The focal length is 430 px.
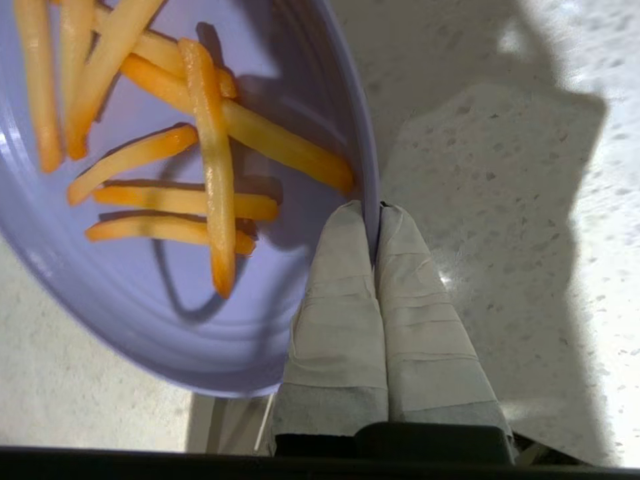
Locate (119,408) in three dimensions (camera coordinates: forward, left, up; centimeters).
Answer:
(29.0, 13.5, -11.3)

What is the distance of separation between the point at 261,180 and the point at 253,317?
0.062 metres

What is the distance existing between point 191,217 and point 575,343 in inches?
6.49

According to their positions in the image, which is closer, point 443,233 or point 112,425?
point 443,233

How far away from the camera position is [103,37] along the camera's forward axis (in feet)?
0.522

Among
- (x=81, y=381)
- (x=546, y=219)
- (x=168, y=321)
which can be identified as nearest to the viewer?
(x=546, y=219)

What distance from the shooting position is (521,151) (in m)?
0.144

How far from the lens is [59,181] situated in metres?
0.203

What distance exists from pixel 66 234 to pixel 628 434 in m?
0.273

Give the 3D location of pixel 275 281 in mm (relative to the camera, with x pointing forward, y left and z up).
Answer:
(178, 18, -17)

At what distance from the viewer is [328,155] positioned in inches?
5.59

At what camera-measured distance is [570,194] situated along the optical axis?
0.146 metres

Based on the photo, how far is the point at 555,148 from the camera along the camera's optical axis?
0.141 metres

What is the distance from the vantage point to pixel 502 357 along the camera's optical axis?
0.184 meters

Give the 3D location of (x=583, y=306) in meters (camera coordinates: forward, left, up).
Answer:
(0.162, -0.101, -0.025)

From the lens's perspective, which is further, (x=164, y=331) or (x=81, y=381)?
(x=81, y=381)

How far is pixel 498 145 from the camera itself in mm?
146

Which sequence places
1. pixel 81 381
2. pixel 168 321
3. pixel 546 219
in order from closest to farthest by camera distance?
pixel 546 219 < pixel 168 321 < pixel 81 381

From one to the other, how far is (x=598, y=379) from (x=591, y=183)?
86 mm

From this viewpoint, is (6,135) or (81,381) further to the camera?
(81,381)

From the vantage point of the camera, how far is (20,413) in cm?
33.3

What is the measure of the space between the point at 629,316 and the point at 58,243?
252 millimetres

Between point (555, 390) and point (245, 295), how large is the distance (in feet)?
0.461
